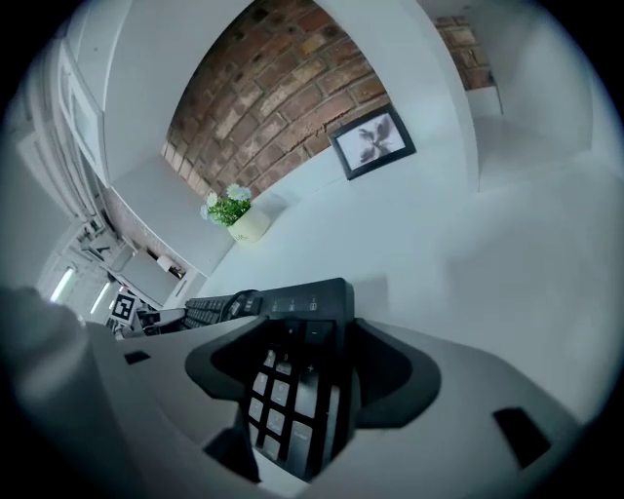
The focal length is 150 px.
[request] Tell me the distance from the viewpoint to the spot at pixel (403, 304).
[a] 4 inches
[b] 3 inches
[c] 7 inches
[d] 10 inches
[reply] [a] 4 inches
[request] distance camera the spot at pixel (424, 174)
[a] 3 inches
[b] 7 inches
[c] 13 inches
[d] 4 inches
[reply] [b] 7 inches
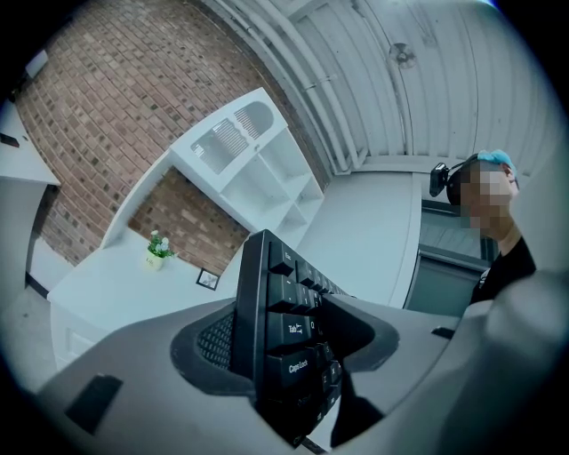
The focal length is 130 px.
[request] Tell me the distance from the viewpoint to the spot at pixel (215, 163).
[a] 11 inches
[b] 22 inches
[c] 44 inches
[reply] [b] 22 inches
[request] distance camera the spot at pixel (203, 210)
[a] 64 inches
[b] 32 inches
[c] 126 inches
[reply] [b] 32 inches
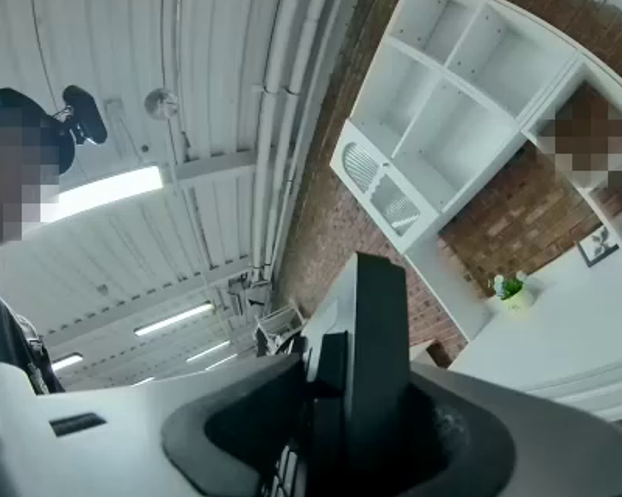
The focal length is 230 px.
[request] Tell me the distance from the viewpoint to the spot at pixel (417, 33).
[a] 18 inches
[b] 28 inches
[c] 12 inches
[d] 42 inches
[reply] [b] 28 inches
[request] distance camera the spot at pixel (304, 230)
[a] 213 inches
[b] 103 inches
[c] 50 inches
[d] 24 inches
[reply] [b] 103 inches
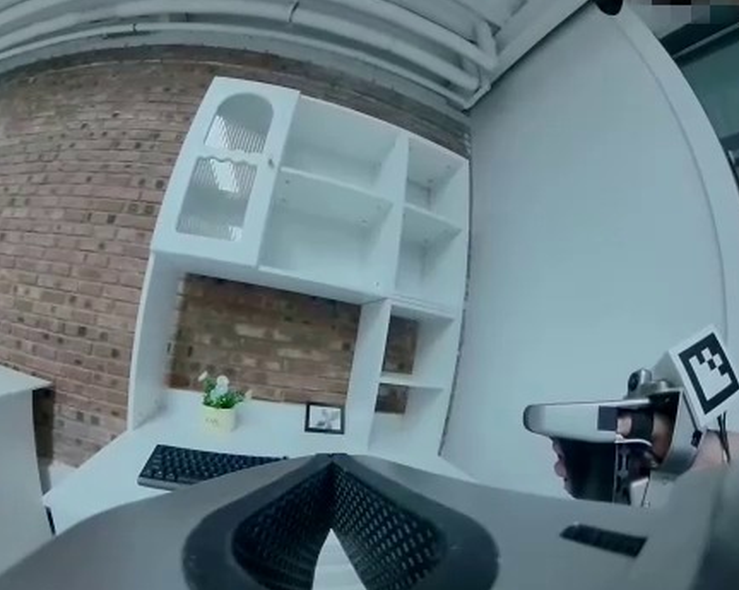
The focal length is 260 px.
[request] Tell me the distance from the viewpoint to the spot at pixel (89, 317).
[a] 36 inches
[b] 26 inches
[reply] [b] 26 inches
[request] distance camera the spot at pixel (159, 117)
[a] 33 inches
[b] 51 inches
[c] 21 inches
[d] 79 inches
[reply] [a] 33 inches
